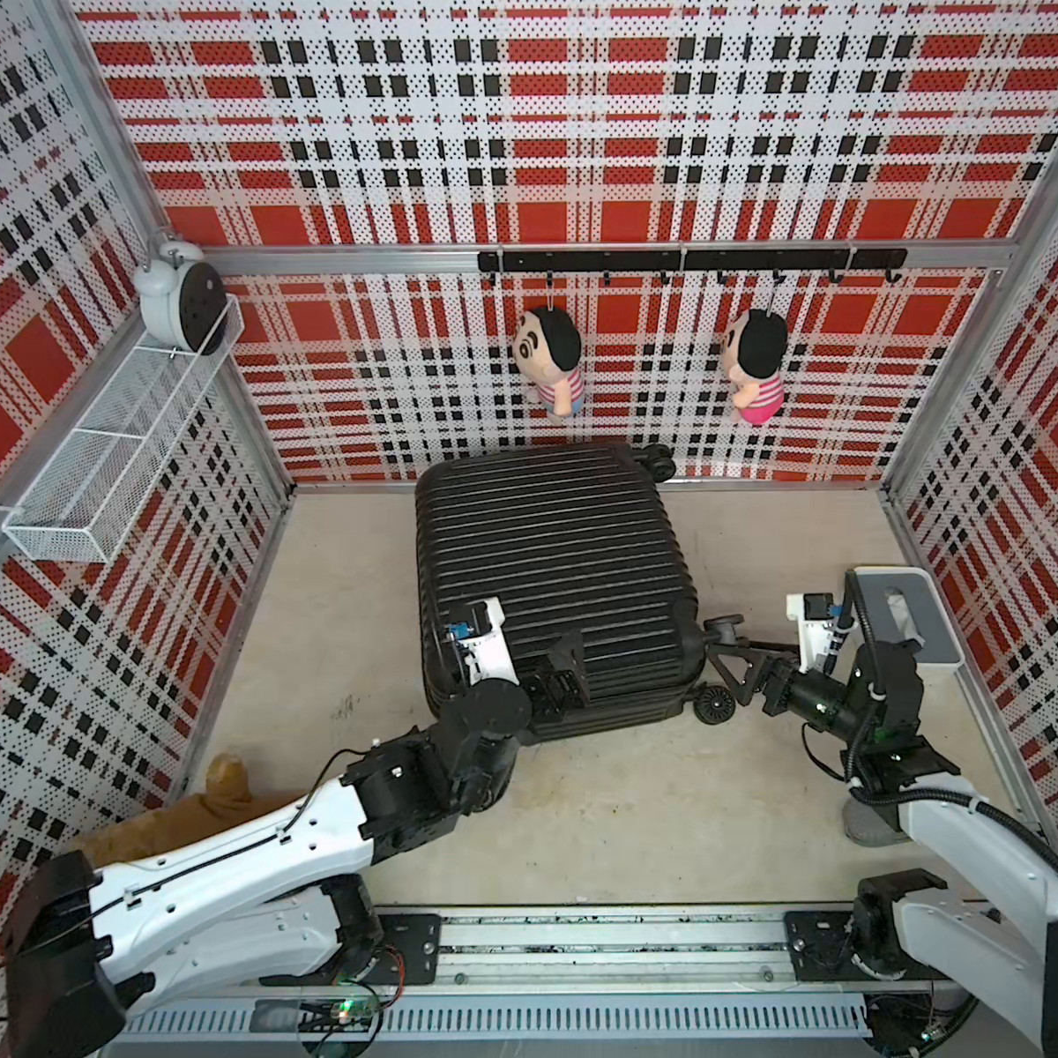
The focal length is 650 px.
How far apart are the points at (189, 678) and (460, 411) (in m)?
0.616
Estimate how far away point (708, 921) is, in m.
0.778
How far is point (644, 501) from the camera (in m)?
0.923
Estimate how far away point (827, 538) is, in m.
1.172
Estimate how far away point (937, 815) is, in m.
0.566
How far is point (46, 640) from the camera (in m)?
0.710
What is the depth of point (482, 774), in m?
0.548
